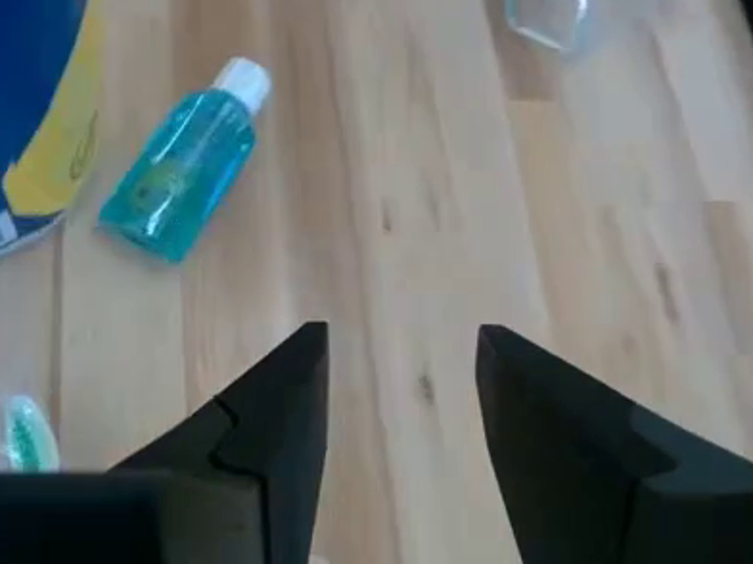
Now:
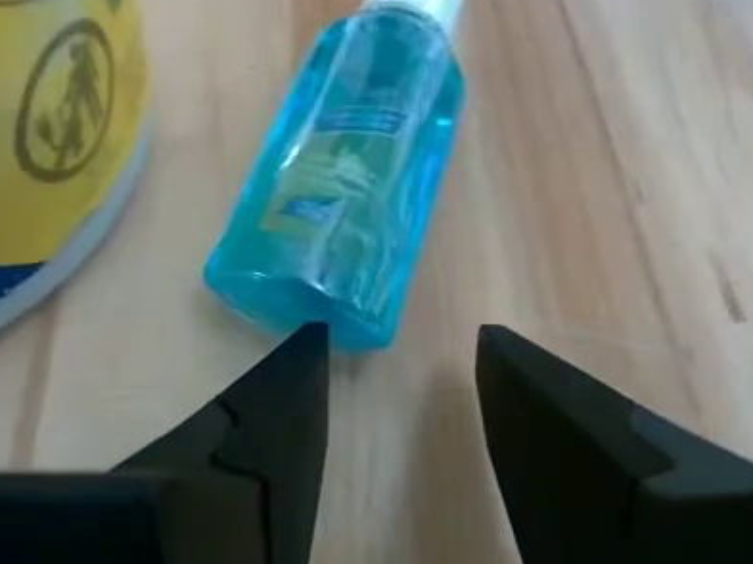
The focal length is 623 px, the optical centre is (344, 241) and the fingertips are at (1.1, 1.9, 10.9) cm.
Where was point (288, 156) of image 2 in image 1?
[152, 161]
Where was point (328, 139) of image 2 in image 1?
[171, 162]
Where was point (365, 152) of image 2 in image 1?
[186, 174]
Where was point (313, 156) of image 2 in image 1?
[161, 168]
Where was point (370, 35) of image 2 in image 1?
[207, 110]
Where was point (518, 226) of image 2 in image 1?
[287, 182]
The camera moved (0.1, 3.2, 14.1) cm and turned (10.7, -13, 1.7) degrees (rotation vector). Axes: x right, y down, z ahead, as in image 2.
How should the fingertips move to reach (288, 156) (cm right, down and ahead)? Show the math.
Match in image 1: (152, 161)
Lens distortion: small
Without the rotation = (152, 161) rotated by (-10.7, 13, -1.7) degrees = (300, 283)
Parallax in y = 283 - 156 = 127 px
Pixels from centre = 283 - 241 = 42 px
Depth = (focal length * move down - pixels from centre * move ahead) / parallax = (623 * 3.2 - 42 * 14.1) / 127 = (1993.6 - 592.2) / 127 = 1401.4 / 127 = 11.0 cm
Right of the camera = (x - centre x) * depth / focal length = (288 - 344) * 11.0 / 623 = -1.0 cm
Down from the camera = (y - centre y) * depth / focal length = (156 - 241) * 11.0 / 623 = -1.5 cm
From the fingertips = (right, down, depth) - fingertips = (-1.0, -1.5, 11.0) - (1.1, 1.9, 10.9) = (-2.1, -3.4, 0.1) cm
Would closing now pinch that exact spot? no
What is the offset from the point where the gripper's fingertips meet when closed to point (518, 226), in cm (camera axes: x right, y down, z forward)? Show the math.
Match in image 1: (287, 182)
Lens distortion: small
Without the rotation = (287, 182) rotated by (-10.7, 13, -1.7) degrees = (429, 299)
Parallax in x = 429 - 518 = -89 px
Pixels from centre = 429 - 344 = 85 px
Depth = (focal length * move right - pixels from centre * move ahead) / parallax = (623 * 0.1 - 85 * 14.1) / (-89) = (62.3 - 1198.5) / (-89) = -1136.2 / (-89) = 12.8 cm
Right of the camera = (x - centre x) * depth / focal length = (518 - 344) * 12.8 / 623 = 3.6 cm
Down from the camera = (y - centre y) * depth / focal length = (226 - 241) * 12.8 / 623 = -0.3 cm
From the fingertips = (right, down, depth) - fingertips = (3.6, -0.3, 12.8) - (1.1, 1.9, 10.9) = (2.5, -2.2, 1.9) cm
Would closing now pinch that exact spot? no
